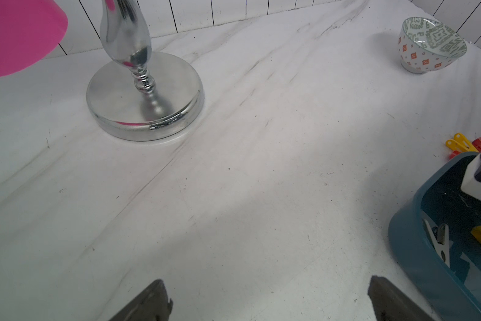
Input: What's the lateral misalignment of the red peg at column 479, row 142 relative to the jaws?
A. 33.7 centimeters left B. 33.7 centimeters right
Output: B
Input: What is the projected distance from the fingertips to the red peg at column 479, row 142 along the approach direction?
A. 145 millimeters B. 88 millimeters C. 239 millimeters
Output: C
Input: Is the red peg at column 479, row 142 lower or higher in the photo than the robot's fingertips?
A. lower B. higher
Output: B
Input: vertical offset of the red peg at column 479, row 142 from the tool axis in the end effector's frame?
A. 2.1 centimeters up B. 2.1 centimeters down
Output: B
